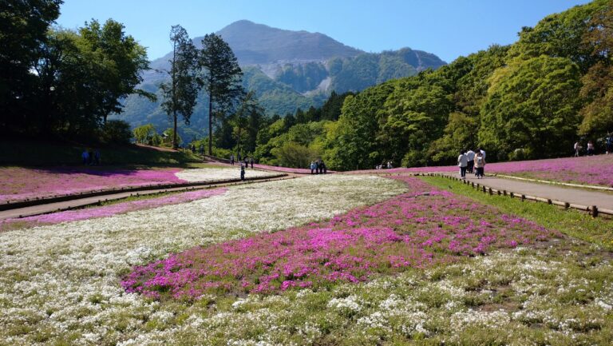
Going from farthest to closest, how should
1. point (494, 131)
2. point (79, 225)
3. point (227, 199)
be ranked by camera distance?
point (494, 131) > point (227, 199) > point (79, 225)

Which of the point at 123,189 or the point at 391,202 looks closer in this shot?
the point at 391,202

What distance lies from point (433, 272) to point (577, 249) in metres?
5.95

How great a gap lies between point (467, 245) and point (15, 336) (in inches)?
597

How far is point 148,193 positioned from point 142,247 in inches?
759

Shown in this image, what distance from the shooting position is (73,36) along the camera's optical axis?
61.5m

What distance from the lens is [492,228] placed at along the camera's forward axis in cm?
1662

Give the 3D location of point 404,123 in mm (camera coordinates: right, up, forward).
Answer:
(22674, 11476, 79500)

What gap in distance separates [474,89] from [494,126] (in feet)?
54.0

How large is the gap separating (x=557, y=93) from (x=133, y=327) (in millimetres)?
61964

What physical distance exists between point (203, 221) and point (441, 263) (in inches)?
585

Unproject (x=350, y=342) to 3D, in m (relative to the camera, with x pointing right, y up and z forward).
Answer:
(0.97, -3.78, 7.67)

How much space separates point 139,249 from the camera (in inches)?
626

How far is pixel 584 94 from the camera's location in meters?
35.1

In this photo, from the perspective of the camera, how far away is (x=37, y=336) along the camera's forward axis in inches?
334

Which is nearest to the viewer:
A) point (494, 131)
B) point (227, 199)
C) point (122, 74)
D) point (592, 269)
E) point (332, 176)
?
point (592, 269)

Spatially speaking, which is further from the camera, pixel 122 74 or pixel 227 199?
pixel 122 74

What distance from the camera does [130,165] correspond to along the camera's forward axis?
5391cm

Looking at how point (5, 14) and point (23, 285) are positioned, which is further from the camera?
point (5, 14)

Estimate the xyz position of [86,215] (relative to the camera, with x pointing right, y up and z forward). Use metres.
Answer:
(-15.41, -2.97, 24.03)

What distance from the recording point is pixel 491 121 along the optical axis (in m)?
60.1

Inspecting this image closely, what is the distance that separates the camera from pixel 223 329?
27.9ft

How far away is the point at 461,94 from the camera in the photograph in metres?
76.4
